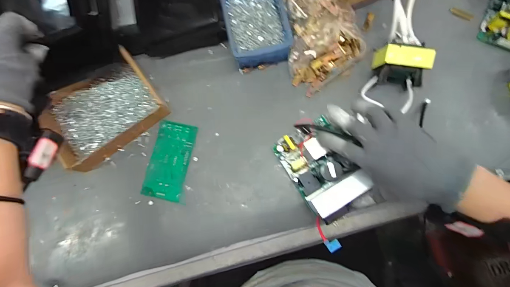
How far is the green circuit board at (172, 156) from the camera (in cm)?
40.1
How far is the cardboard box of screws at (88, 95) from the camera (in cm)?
39.8
